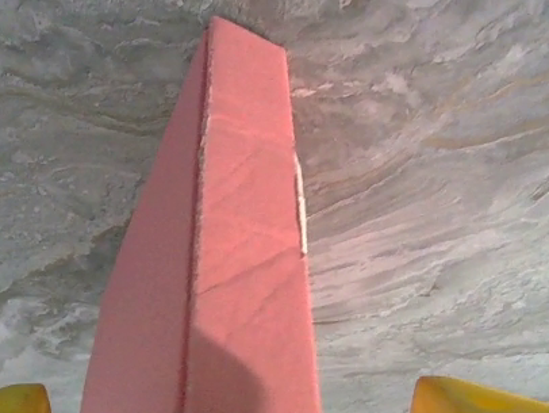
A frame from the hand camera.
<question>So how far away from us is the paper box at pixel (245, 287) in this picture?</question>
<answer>11.0 cm.</answer>
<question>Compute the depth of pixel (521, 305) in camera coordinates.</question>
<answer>25.6 cm.</answer>
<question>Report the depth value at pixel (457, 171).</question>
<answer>20.6 cm.</answer>
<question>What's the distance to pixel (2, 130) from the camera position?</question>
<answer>22.4 cm.</answer>
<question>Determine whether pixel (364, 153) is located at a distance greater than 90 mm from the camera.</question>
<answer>Yes.</answer>
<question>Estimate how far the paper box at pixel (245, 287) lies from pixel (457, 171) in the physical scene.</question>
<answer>12.6 cm.</answer>
